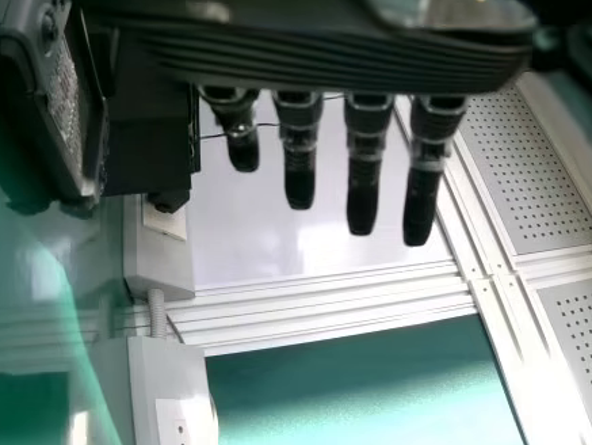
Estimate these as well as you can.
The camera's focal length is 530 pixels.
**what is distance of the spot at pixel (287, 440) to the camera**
I'd estimate 25.8 inches.

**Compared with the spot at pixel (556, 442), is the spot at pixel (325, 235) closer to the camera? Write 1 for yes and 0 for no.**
0

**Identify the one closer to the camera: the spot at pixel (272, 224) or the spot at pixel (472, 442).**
The spot at pixel (472, 442) is nearer the lens.

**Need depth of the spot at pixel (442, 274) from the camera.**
Somewhere near 32.2 inches.

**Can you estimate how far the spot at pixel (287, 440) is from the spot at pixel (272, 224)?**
About 13.6 inches.

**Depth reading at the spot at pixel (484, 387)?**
About 28.0 inches from the camera.

